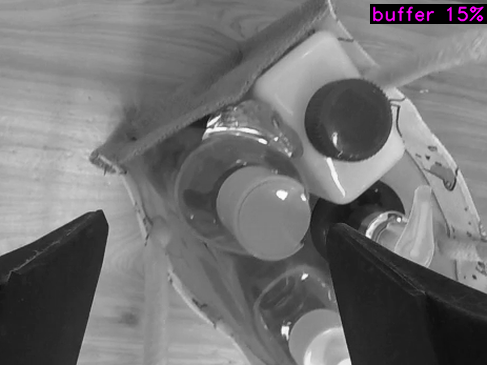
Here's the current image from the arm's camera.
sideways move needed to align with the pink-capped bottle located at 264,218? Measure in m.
right by 0.017 m
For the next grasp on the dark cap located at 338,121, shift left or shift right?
right
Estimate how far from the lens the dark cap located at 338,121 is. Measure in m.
about 0.169 m
